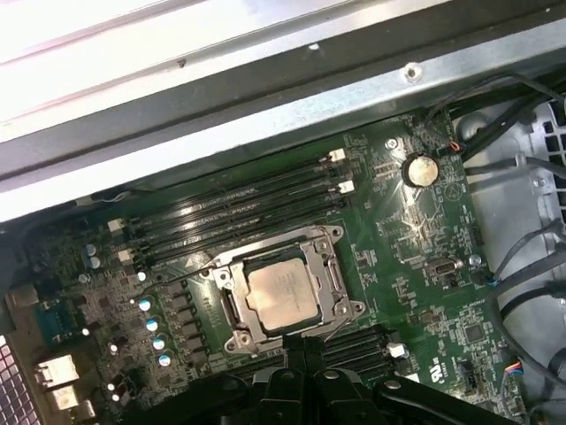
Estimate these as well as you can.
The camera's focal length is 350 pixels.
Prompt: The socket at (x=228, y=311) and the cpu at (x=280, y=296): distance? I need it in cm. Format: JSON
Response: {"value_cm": 3.8}

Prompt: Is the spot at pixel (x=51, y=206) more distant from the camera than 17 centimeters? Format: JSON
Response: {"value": false}

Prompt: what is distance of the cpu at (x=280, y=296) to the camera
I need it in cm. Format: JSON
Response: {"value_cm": 23.9}

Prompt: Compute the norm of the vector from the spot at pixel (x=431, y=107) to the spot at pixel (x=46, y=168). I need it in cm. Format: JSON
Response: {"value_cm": 22.6}

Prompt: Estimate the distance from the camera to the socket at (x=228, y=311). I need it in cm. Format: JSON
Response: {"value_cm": 24.2}

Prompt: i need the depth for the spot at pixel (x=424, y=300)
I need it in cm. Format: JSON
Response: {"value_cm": 25.0}

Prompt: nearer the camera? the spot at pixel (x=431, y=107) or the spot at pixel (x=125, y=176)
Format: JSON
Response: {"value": "spot at pixel (x=125, y=176)"}

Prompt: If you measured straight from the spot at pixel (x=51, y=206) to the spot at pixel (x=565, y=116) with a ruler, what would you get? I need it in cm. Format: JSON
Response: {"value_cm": 28.5}

